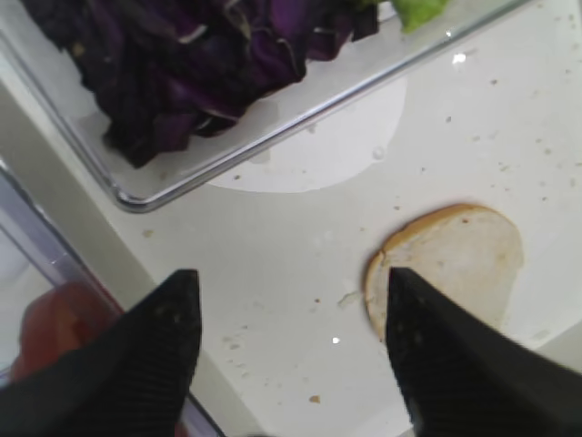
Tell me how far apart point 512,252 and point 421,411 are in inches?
6.39

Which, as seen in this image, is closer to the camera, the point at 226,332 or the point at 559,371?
the point at 559,371

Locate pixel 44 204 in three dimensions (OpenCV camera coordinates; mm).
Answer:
(-93, 3, 169)

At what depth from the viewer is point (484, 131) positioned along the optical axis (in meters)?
0.21

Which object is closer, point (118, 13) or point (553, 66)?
point (118, 13)

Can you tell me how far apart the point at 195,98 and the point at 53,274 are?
9.6cm

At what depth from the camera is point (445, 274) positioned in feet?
0.73

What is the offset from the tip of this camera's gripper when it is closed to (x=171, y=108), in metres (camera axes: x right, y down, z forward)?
(-0.040, -0.057, 0.024)

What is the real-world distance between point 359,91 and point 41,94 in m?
0.12

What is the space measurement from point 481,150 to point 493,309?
0.294 ft

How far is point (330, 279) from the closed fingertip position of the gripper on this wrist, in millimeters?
100

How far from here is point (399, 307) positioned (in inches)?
4.30

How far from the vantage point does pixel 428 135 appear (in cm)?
20.6

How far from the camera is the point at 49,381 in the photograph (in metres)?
0.07

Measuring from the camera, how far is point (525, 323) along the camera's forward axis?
269mm

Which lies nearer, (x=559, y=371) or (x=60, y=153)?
(x=559, y=371)

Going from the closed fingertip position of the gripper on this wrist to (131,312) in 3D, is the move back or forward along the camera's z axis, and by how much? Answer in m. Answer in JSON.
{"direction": "back", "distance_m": 0.029}

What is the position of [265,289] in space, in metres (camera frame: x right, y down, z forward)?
(-0.012, 0.043, 0.210)

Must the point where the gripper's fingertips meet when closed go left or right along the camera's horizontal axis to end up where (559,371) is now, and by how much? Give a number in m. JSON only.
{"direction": "right", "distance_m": 0.040}

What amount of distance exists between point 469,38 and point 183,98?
0.421 ft

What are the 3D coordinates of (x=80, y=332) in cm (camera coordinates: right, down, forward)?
(-7.0, 4.5, 14.8)

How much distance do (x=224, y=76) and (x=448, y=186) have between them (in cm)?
12.6

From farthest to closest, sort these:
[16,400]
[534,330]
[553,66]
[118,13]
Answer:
1. [534,330]
2. [553,66]
3. [118,13]
4. [16,400]

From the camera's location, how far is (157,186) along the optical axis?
179 millimetres

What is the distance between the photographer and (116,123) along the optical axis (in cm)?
13.6

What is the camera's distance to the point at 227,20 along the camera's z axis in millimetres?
142

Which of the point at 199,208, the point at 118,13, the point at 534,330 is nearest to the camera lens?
the point at 118,13
